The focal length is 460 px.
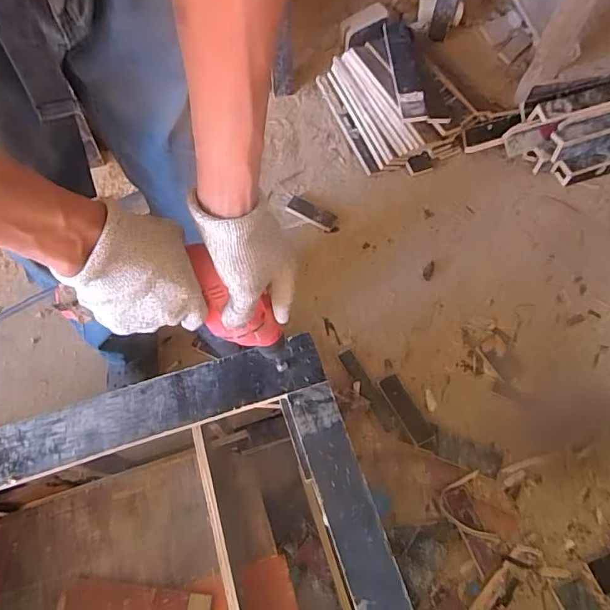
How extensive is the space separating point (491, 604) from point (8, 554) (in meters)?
0.86

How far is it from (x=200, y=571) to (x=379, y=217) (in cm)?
96.4

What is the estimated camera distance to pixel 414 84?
132.8cm

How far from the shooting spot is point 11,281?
1.17 metres

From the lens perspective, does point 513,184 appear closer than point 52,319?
No

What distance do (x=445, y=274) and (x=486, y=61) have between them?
777 millimetres

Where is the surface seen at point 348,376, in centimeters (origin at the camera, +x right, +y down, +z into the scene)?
(10.1, 16.9, 107.4)

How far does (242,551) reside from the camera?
0.65m

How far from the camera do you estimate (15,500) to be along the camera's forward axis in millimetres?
770

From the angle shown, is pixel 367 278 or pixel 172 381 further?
pixel 367 278

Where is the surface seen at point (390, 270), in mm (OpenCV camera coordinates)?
(220, -85, 1218)

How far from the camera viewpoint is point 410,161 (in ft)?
4.42

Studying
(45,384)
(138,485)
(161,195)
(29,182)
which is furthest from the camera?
(45,384)

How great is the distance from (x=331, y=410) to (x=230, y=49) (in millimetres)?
446

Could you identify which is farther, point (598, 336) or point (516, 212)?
point (516, 212)

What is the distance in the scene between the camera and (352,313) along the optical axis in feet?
3.78

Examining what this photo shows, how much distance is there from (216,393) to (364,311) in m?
0.60

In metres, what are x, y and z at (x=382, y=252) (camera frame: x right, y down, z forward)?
(0.202, -0.136, 1.244)

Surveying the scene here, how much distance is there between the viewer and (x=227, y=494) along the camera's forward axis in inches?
27.09

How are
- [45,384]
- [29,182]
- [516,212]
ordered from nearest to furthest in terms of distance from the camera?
[29,182] → [45,384] → [516,212]

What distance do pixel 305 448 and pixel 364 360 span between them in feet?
1.69

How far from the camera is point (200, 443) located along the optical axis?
0.68 metres

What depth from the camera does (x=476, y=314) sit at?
1158 millimetres
